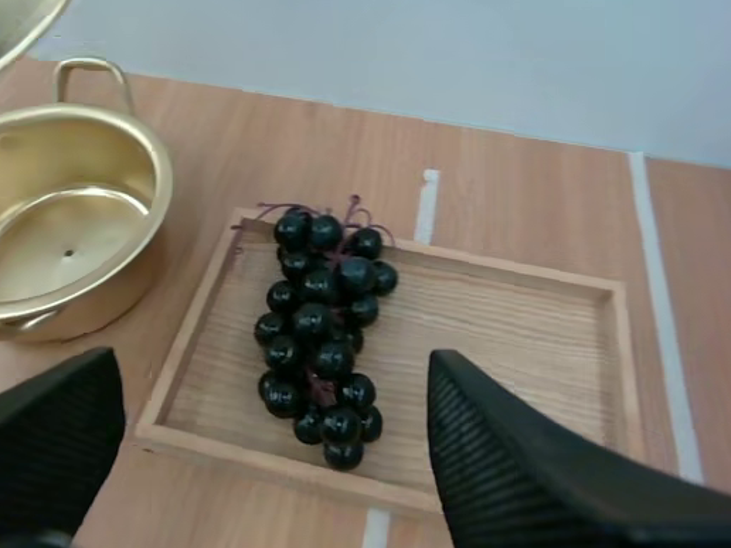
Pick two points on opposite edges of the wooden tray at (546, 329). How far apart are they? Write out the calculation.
Real span ≈ 15.9 cm
Edges: (377, 506), (427, 246)
Span in the image = √((427 − 377)² + (506 − 246)²) = 265 px
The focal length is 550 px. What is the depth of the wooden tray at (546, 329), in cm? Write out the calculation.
Distance = focal length × real span / span in the image = 550 × 15.9 / 265 = 33.0 cm
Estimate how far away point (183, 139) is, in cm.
45.3
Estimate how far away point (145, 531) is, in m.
0.28
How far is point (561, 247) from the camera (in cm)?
39.4
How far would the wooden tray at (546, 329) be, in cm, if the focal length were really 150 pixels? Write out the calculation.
Distance = focal length × real span / span in the image = 150 × 15.9 / 265 = 9.0 cm
